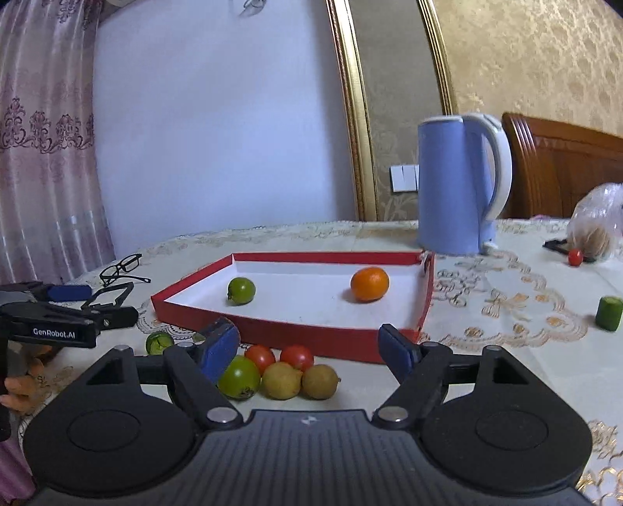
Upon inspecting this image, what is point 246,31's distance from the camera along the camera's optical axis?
92.4cm

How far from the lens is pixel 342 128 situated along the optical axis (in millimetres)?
1013

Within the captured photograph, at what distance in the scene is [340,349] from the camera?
228mm

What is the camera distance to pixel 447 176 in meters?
0.415

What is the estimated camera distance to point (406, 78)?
850 millimetres

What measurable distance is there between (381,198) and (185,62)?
102.6cm

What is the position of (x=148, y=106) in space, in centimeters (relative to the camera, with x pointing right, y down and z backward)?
(-72.8, -69.5, -105.1)

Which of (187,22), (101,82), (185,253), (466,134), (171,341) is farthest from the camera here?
(101,82)

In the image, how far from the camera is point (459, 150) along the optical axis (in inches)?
15.50

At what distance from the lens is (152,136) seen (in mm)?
1091

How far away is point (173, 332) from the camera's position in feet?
1.020

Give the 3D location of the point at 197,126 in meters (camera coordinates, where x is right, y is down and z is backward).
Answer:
(-0.457, -0.553, -1.063)

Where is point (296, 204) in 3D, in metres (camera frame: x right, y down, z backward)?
(-0.045, -0.210, -1.116)

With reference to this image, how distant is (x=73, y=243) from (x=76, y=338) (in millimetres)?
1316

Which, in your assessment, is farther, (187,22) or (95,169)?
(95,169)

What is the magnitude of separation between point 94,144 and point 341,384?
160.8cm

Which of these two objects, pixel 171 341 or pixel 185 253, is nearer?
pixel 171 341

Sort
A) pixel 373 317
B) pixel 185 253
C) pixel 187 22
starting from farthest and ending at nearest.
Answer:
pixel 187 22 > pixel 185 253 > pixel 373 317

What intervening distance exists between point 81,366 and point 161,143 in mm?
1135

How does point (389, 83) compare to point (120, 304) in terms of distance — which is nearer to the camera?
point (120, 304)

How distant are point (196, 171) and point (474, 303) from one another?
1.137 meters

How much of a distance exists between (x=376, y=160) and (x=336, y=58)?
0.411 metres

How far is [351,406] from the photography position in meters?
0.181
